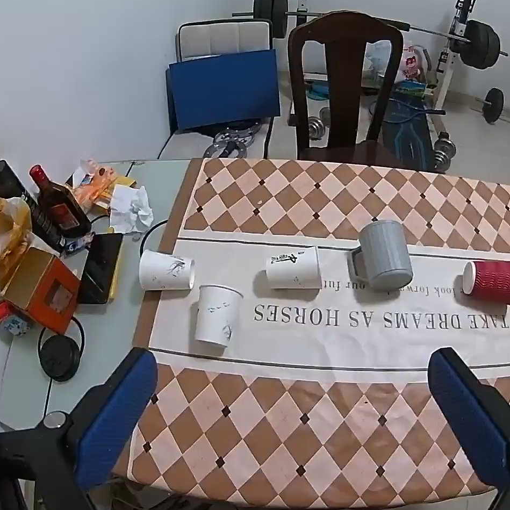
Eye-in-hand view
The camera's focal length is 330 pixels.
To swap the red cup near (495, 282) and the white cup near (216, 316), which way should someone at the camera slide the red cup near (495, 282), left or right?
left

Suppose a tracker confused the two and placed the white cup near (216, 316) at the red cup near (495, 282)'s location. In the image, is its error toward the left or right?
right

